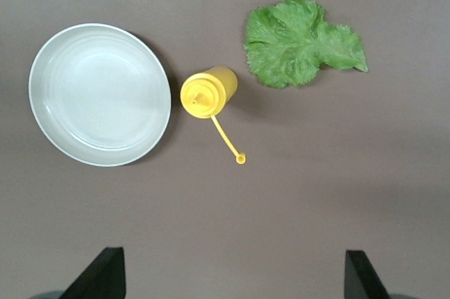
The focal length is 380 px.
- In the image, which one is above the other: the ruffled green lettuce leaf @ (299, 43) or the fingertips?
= The ruffled green lettuce leaf @ (299, 43)
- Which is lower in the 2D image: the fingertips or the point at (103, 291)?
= The point at (103, 291)
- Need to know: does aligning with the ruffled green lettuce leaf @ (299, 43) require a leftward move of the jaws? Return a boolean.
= False
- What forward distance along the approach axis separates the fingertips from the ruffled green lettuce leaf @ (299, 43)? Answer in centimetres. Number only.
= 35.0
